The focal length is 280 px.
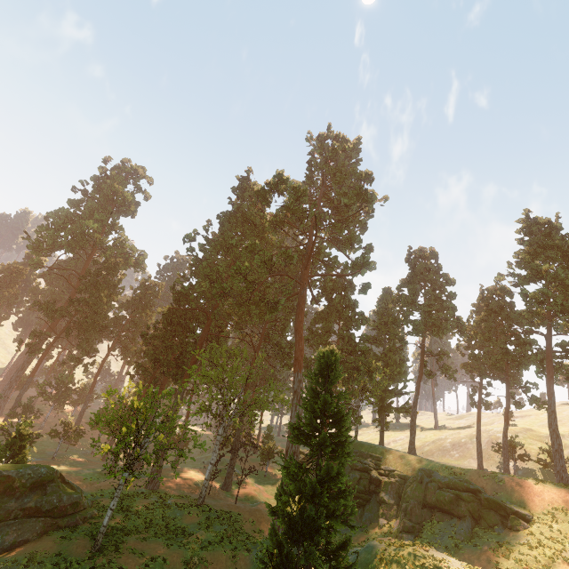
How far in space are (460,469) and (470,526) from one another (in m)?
6.64

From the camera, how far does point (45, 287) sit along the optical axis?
251 ft

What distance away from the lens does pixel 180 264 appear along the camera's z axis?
3071 inches

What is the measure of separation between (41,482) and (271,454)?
3315cm

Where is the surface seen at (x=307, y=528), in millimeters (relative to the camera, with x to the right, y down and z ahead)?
(989, 10642, 12406)

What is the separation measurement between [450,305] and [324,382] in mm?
30221

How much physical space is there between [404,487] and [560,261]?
2976cm

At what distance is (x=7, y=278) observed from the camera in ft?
190

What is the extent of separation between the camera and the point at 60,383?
4831cm

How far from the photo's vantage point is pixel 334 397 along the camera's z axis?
17422 millimetres

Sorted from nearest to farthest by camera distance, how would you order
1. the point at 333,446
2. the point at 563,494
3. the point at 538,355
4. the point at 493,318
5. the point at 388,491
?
the point at 333,446 → the point at 563,494 → the point at 388,491 → the point at 538,355 → the point at 493,318

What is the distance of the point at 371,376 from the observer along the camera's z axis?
36.4 metres

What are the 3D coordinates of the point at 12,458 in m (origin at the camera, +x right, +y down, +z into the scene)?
(-22.30, 14.22, 23.28)

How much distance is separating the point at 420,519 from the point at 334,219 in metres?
36.0

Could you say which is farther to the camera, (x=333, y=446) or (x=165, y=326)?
(x=165, y=326)

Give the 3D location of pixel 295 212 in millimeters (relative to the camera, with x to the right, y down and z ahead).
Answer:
(1376, -8970, 35219)

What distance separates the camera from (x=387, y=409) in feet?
159

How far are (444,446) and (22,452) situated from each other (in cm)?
5745

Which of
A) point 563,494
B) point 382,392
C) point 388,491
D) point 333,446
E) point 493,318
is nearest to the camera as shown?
point 333,446

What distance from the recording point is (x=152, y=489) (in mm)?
30891

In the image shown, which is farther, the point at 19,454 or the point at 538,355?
the point at 538,355

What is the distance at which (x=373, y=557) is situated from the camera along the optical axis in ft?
58.0

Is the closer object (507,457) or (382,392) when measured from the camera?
(507,457)
